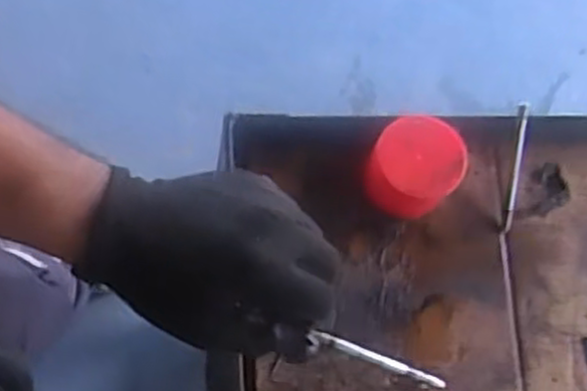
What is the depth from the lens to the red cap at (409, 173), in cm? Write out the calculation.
Edges: (364, 167), (468, 167)
Physical size across the line of sight ≈ 7.7 cm
Apparent size = 468 - 364 = 104 px
Focal length ≈ 750 px
Depth = focal length · physical size / apparent size = 750 · 7.7 / 104 = 55.5 cm
